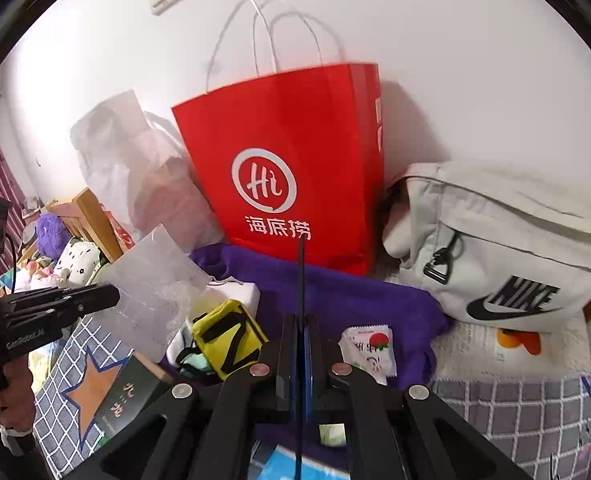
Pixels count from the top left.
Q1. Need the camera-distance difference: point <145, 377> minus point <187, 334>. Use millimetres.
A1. -60 mm

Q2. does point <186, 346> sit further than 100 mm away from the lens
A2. yes

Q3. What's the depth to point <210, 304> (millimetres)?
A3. 290 mm

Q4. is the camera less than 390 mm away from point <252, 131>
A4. yes

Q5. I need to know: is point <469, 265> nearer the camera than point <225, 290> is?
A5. yes

